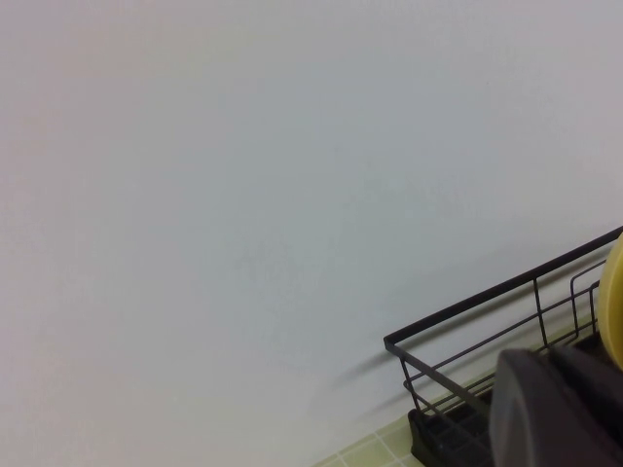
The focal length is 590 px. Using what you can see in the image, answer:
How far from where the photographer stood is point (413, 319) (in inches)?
23.32

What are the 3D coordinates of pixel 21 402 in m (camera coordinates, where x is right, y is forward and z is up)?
(-0.235, 0.488, -0.133)

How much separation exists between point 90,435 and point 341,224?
0.286 metres

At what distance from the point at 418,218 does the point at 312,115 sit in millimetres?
145

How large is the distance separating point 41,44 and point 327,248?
0.279 m

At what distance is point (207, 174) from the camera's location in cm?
48.3

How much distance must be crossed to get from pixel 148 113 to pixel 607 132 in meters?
0.462

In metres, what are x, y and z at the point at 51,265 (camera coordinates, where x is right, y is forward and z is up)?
(-0.204, 0.472, -0.019)

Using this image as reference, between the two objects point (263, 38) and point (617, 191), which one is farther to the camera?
point (617, 191)

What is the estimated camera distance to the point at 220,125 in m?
0.479

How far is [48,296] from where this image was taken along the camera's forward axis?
475mm

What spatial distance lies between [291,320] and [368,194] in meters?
0.137

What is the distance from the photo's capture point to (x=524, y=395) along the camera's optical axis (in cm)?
9.1

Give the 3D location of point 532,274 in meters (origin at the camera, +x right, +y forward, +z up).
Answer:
(0.235, 0.618, -0.035)

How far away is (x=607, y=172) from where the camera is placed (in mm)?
629

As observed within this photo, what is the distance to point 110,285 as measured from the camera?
0.488 metres

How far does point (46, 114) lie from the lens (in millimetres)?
442

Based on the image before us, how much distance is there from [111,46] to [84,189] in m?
0.111

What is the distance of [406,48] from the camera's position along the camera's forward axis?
0.510 meters

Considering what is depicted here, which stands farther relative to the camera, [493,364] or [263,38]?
[493,364]
